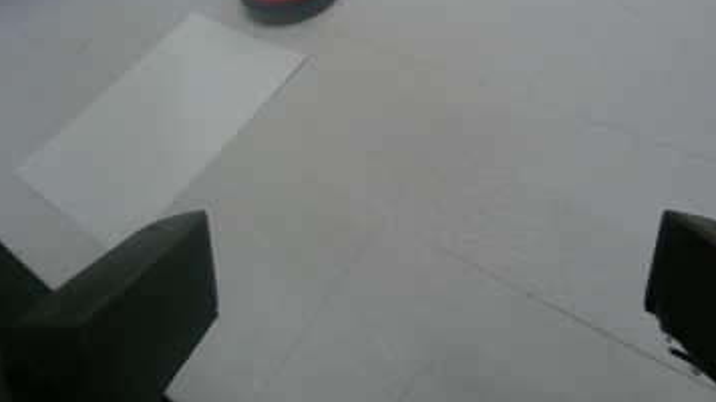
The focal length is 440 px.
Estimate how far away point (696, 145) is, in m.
0.19
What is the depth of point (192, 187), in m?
0.22
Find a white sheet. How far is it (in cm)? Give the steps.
Position in the image: (127, 153)
Opposite edges: (65, 212), (259, 40)
Size in the image = sqrt((259 - 65)**2 + (212 - 40)**2) = 259 px
Physical size ~ 14.6 cm
Distance from the camera = focal length * physical size / size in the image = 440 * 14.6 / 259 = 24.8 cm
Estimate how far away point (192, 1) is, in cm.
30.9
